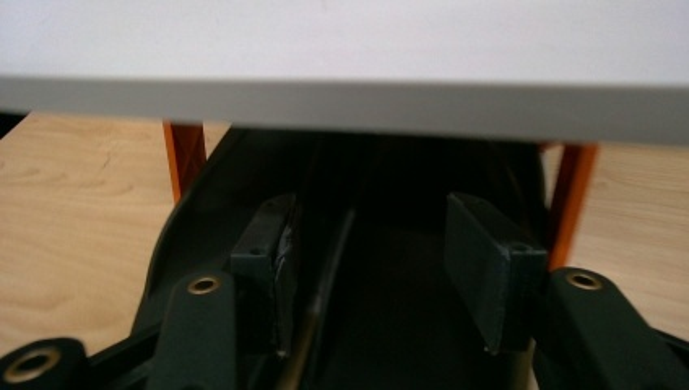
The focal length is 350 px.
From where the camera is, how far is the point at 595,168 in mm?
240

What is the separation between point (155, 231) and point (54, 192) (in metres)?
0.129

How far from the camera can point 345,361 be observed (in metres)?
0.163

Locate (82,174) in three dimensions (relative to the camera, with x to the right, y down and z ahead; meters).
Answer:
(-0.244, -0.019, 0.327)

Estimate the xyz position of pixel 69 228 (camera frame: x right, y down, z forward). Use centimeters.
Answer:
(-22.8, 2.8, 29.0)

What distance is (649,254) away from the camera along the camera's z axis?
0.662ft

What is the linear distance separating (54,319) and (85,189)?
120 mm

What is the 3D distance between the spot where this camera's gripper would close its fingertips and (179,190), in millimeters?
170

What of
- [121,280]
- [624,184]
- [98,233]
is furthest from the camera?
[98,233]

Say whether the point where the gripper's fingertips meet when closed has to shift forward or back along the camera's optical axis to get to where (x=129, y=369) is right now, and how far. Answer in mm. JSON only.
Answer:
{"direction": "back", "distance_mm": 50}

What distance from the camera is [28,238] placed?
0.292 meters

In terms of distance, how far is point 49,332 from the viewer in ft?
0.780

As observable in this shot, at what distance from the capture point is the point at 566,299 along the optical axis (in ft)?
0.202

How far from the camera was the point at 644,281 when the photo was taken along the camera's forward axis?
194 millimetres

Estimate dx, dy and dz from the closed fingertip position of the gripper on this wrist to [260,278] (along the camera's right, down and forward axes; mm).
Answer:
(-26, 11, -41)

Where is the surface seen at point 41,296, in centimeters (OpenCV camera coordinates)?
(-22.0, 7.4, 25.6)

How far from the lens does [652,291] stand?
7.49 inches

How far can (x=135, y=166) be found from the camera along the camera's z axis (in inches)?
12.60

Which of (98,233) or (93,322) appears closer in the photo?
(93,322)

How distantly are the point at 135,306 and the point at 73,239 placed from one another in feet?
0.317

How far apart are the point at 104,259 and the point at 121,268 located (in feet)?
0.065

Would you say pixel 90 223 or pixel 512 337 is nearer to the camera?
pixel 512 337

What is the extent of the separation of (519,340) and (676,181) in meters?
0.233

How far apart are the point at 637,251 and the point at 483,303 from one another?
186 millimetres

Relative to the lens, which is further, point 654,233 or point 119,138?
point 119,138

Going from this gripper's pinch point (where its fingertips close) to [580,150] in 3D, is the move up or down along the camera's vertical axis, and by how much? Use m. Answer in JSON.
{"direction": "up", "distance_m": 0.027}

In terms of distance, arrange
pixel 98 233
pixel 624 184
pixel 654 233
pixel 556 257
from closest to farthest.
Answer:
pixel 556 257
pixel 654 233
pixel 624 184
pixel 98 233
